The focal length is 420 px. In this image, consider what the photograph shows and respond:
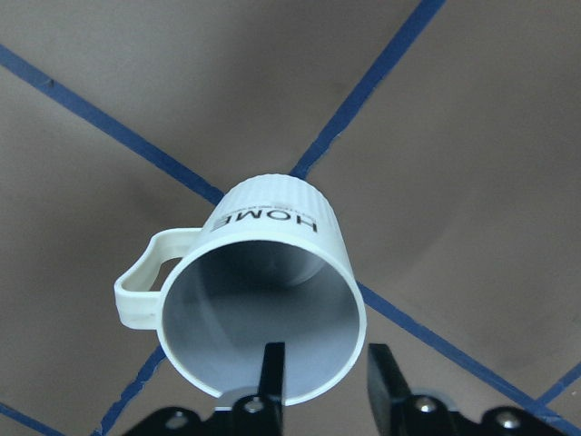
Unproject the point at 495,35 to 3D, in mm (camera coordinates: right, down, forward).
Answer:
(104, -94, 215)

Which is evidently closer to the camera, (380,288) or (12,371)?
(380,288)

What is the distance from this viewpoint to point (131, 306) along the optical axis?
0.588ft

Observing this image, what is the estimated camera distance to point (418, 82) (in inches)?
8.82

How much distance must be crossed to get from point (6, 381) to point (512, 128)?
1.230 ft

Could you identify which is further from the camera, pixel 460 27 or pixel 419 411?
pixel 460 27

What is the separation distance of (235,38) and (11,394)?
298 mm

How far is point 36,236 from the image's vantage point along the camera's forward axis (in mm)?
260

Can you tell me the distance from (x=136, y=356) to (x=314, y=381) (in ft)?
0.532

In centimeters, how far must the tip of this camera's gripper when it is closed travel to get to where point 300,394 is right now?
3.1

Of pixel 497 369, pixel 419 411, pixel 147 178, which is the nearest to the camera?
pixel 419 411

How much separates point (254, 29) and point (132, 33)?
63 millimetres

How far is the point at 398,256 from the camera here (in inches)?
10.34

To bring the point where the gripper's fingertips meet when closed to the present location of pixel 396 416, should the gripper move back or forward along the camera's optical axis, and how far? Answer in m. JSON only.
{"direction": "back", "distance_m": 0.043}

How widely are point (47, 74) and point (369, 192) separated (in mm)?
188

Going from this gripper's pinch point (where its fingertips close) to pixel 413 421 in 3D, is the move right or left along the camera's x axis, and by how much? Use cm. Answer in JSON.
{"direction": "right", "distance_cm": 1.8}

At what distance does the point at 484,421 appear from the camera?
0.346 feet

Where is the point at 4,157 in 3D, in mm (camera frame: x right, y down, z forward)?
(-166, -36, 242)

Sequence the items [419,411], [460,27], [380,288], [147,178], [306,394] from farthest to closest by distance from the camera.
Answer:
[380,288], [147,178], [460,27], [306,394], [419,411]

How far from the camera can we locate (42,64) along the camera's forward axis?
0.223 m

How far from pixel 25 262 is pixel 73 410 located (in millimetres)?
123

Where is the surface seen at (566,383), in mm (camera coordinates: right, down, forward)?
(195, 117, 299)

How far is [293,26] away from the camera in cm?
21.5

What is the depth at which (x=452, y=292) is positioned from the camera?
271 millimetres

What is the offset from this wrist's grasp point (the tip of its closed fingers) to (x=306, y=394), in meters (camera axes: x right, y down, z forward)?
(-0.007, 0.018, 0.022)

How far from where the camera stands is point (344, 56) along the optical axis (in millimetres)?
220

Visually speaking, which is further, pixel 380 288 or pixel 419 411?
pixel 380 288
